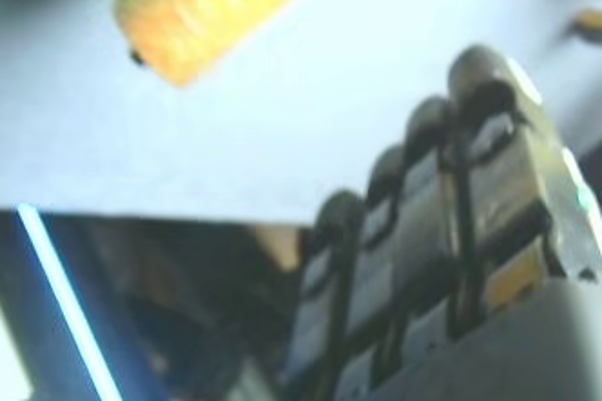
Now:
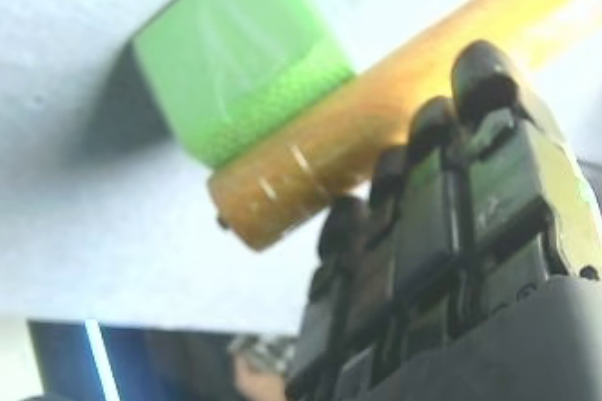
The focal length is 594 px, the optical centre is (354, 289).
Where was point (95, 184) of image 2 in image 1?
[0, 42]
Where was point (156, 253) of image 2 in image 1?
[83, 125]
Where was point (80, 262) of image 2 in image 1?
[0, 137]
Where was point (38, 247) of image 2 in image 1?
out of view
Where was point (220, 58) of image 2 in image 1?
out of view
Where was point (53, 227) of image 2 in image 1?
out of view
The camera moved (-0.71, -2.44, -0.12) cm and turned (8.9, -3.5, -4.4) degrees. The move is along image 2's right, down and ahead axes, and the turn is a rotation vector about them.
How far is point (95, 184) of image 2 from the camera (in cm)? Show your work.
Match in image 1: (0, 42)
Lens distortion: small
Without the rotation = (0, 42) rotated by (-8.9, 3.5, 4.4) degrees = (79, 128)
Disparity in y = 128 − 184 = -56 px
Pixels from centre = 128 − 289 = -161 px
Depth = (focal length × move down − pixels from centre × move ahead) / disparity = (594 × (-2.44) − (-161) × (-0.12)) / (-56) = (-1449.36 − 19.32) / (-56) = -1468.68 / (-56) = 26.2 cm
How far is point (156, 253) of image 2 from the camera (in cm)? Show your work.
Match in image 1: (83, 125)
Lens distortion: small
Without the rotation = (83, 125) rotated by (-8.9, 3.5, 4.4) degrees = (143, 206)
Disparity in y = 206 − 253 = -47 px
Pixels from centre = 206 − 289 = -83 px
Depth = (focal length × move down − pixels from centre × move ahead) / disparity = (594 × (-2.44) − (-83) × (-0.12)) / (-47) = (-1449.36 − 9.96) / (-47) = -1459.32 / (-47) = 31.0 cm
